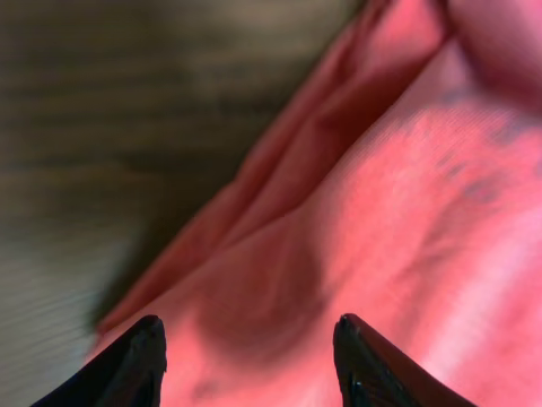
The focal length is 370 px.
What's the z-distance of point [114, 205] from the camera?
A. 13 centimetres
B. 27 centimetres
A. 13 centimetres

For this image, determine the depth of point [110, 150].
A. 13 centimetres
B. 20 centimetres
A. 13 centimetres

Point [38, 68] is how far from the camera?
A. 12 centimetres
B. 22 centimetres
A. 12 centimetres

